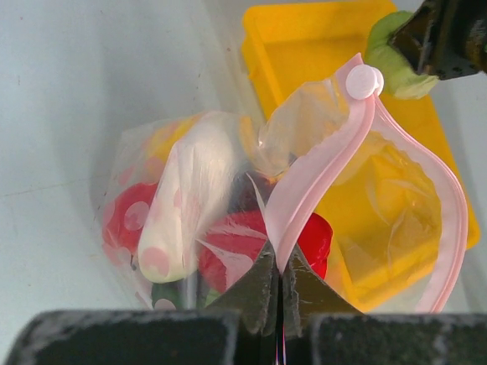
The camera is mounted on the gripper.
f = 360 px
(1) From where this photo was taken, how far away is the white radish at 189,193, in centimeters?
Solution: 26.1 cm
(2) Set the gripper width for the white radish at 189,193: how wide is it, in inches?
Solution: 2.0 in
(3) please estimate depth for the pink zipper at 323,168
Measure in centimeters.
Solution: 13.8 cm
